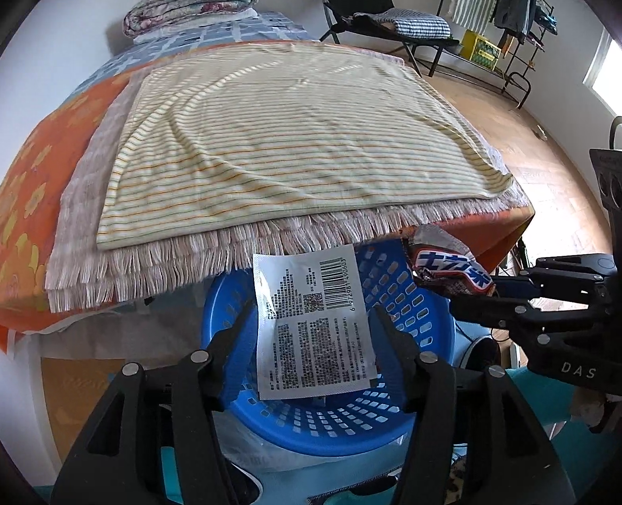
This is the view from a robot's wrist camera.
Not the pixel distance, the real one: how far is the white packet located at x=311, y=326 from the striped cream cloth located at x=272, y=147?

Approximately 18.2 cm

Not the pixel distance, the real one: how far is the blue perforated basket located at x=414, y=310 from the fringed mat located at x=172, y=270?

Approximately 26.8 cm

Not the pixel distance, the real one: how far is pixel x=302, y=171 from pixel x=295, y=190?

Approximately 2.8 cm

Not the pixel distance, the real one: how far is pixel x=310, y=451 from pixel x=380, y=263?

Approximately 23.5 cm

Not the pixel distance, the real one: how far is pixel x=320, y=222 from pixel x=238, y=246?

Approximately 6.8 cm

